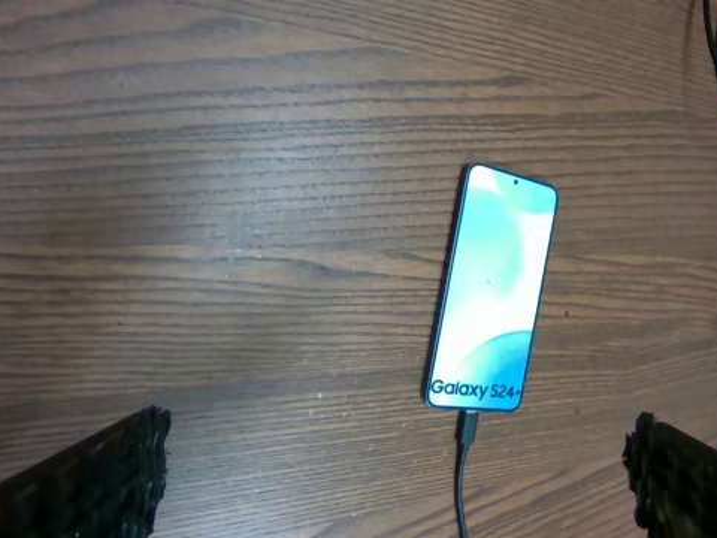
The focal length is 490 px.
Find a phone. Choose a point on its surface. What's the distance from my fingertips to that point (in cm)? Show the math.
Where the fingertips would meet: at (401, 442), depth: about 9.5 cm
Phone: at (483, 341), depth: about 31.7 cm
Ahead = object depth - fingertip depth = 31.7 - 9.5 = 22.2 cm
Right of the fingertips: about 5.1 cm
Down from the fingertips: about 1.3 cm
Straight-line distance = sqrt(ahead^2 + right^2 + down^2) = sqrt(22.2^2 + 5.1^2 + 1.3^2) = 22.8 cm
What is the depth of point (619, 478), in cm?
39.4
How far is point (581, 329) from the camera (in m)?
0.365
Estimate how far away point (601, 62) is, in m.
0.355
